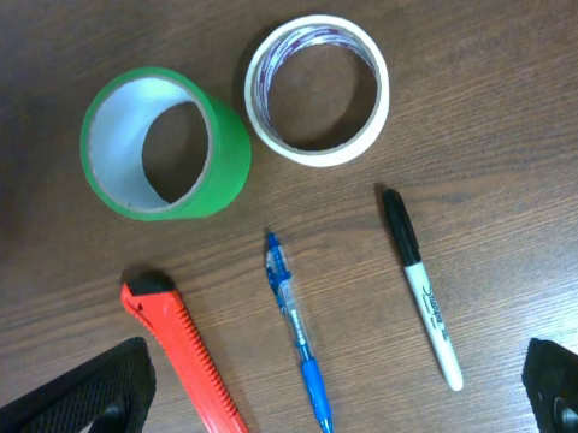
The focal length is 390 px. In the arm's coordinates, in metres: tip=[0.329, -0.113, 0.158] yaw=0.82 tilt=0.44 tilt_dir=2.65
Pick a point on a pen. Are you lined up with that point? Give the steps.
Pen: at (397, 217)
Going straight down, the gripper lands at: (373, 267)
Gap right in the image ≈ 0.016 m
Gap up in the image ≈ 0.034 m
Image right, in the arm's axes = (cos(yaw), sin(yaw)) = (cos(0.82), sin(0.82)) = (0.682, 0.731)
Image up, in the arm's axes = (-sin(yaw), cos(yaw)) = (-0.731, 0.682)
Move = gap right × image right + gap up × image up = 0.016 × (0.682, 0.731) + 0.034 × (-0.731, 0.682) = (-0.014, 0.035) m
New position = tip + move = (0.329, -0.113) + (-0.014, 0.035) = (0.315, -0.078) m
Length of the move = √((-0.014)² + 0.035²) = 0.038 m
Lined up (within 0.02 m)? 0.038 ≥ 0.02, so no
